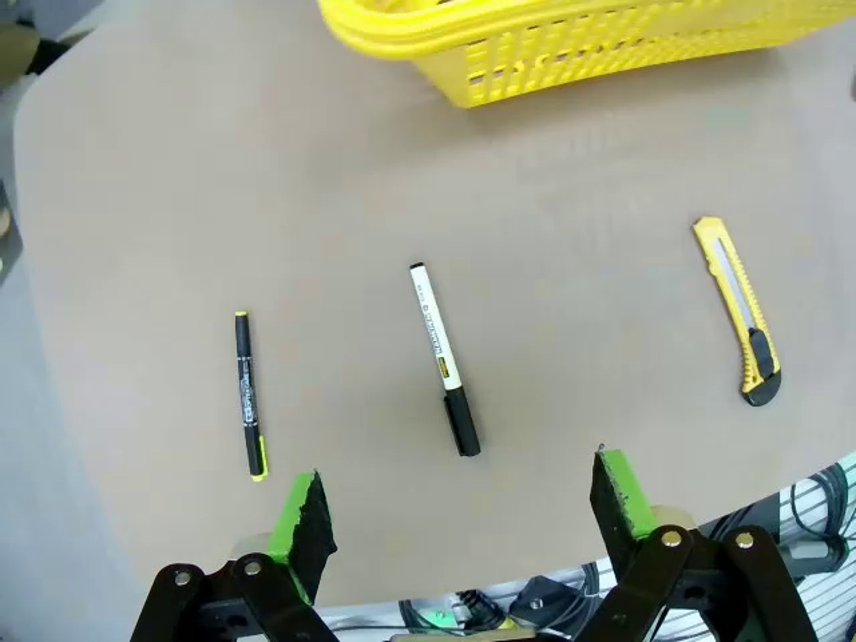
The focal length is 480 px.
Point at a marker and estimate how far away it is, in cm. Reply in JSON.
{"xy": [456, 397], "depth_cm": 32.7}
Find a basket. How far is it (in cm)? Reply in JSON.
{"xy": [486, 50], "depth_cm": 18.5}
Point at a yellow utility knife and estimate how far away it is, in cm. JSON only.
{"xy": [763, 371], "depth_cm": 29.0}
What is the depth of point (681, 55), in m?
0.250
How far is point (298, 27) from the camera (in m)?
0.318
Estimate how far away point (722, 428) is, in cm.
31.2
